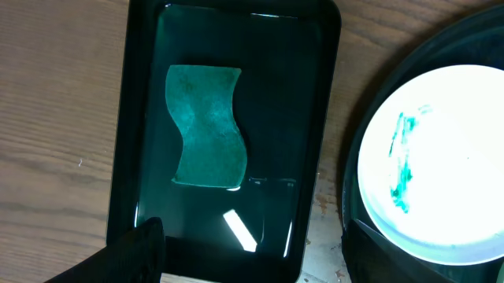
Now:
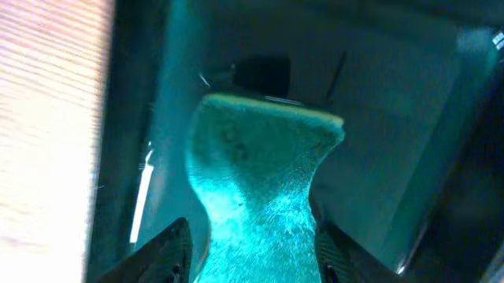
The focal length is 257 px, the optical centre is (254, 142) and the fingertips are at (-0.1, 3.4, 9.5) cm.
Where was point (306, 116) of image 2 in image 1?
[218, 67]
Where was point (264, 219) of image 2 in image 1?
[206, 124]
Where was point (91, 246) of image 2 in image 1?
[116, 156]
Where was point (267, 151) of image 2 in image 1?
[202, 85]
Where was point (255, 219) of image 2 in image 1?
[202, 124]
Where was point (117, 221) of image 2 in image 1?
[133, 140]
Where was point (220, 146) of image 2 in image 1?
[179, 86]
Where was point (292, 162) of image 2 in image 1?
[215, 89]
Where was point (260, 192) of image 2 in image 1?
[201, 106]
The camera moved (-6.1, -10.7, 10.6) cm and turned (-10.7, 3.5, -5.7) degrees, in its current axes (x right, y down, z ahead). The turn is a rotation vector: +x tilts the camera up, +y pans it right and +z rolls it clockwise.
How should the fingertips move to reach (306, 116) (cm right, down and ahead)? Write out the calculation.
Match in image 1: (218, 67)
Lens distortion: small
Without the rotation = (218, 67) rotated by (10.7, -3.5, 5.7) degrees = (209, 6)
Parallax in y = 6 - 116 = -110 px
Pixels from centre = 6 - 142 = -136 px
Depth = (focal length * move down - pixels from centre * move ahead) / parallax = (257 * (-10.7) - (-136) * 10.6) / (-110) = (-2749.9 - (-1441.6)) / (-110) = -1308.3 / (-110) = 11.9 cm
Right of the camera = (x - centre x) * depth / focal length = (306 - 254) * 11.9 / 257 = 2.4 cm
Down from the camera = (y - centre y) * depth / focal length = (116 - 142) * 11.9 / 257 = -1.2 cm
From the fingertips = (right, down, depth) - fingertips = (2.4, -1.2, 11.9) - (-0.1, 3.4, 9.5) = (2.5, -4.6, 2.4) cm
If I closed now, would that point be between the fingertips? no
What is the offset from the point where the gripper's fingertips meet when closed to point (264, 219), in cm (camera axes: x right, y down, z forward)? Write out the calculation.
Match in image 1: (206, 124)
Lens distortion: small
Without the rotation = (206, 124) rotated by (10.7, -3.5, 5.7) degrees = (192, 68)
Parallax in y = 68 - 219 = -151 px
Pixels from centre = 68 - 142 = -74 px
Depth = (focal length * move down - pixels from centre * move ahead) / parallax = (257 * (-10.7) - (-74) * 10.6) / (-151) = (-2749.9 - (-784.4)) / (-151) = -1965.5 / (-151) = 13.0 cm
Right of the camera = (x - centre x) * depth / focal length = (264 - 254) * 13.0 / 257 = 0.5 cm
Down from the camera = (y - centre y) * depth / focal length = (219 - 142) * 13.0 / 257 = 3.9 cm
From the fingertips = (right, down, depth) - fingertips = (0.5, 3.9, 13.0) - (-0.1, 3.4, 9.5) = (0.6, 0.5, 3.5) cm
If I closed now, would that point be between the fingertips? no
